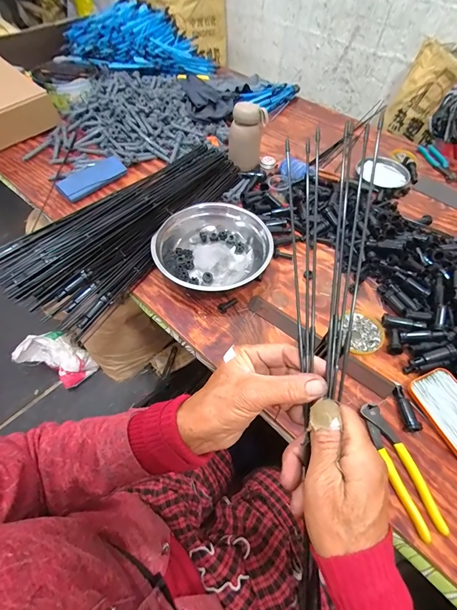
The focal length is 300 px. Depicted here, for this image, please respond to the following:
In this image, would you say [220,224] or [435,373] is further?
[220,224]

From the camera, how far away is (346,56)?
163.9 cm

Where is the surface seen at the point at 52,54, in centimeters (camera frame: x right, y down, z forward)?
(-63.8, -90.7, 109.6)

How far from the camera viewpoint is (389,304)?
56.8 cm

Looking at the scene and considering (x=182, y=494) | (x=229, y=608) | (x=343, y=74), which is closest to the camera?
(x=229, y=608)

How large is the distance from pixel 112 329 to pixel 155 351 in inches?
9.04

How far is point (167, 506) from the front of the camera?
48.2 centimetres

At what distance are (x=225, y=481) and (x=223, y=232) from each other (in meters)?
0.507

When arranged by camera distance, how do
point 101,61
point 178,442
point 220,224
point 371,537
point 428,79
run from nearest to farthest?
point 371,537
point 178,442
point 220,224
point 101,61
point 428,79

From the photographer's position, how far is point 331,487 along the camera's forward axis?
212mm

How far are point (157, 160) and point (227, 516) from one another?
83.7 cm

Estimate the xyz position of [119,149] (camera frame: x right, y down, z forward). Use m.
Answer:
(-0.298, -0.425, 0.828)

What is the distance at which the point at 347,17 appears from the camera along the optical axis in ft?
5.081

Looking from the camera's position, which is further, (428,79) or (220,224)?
(428,79)

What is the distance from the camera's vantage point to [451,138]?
952mm

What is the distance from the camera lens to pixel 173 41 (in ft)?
3.565

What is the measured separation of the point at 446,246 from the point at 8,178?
1.049 meters

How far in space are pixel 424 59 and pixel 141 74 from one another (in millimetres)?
1164

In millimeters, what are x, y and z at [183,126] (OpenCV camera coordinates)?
(-127, -502, 851)

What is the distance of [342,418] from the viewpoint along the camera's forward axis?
243 mm

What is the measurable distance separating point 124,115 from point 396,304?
852mm

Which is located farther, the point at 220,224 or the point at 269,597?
the point at 220,224

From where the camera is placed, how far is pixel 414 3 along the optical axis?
134.0cm
